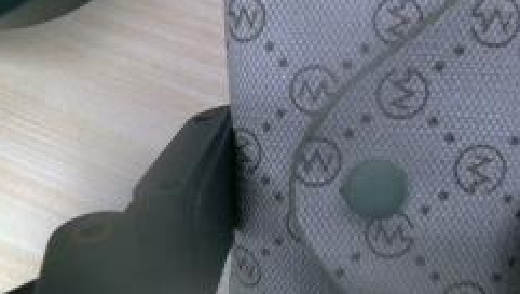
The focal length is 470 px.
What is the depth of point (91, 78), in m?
0.16
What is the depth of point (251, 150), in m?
0.08
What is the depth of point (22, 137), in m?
0.17
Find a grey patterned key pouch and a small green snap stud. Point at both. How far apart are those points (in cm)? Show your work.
Grey patterned key pouch: pixel (391, 35), depth ≈ 7.4 cm
Small green snap stud: pixel (372, 191), depth ≈ 7.6 cm
Difference in the image plane ≈ 2.5 cm
Depth difference = 7.6 - 7.4 = 0.2 cm
Straight-line distance = √(difference in the image plane² + depth difference²) = √(2.5² + 0.2²) = 2.5 cm
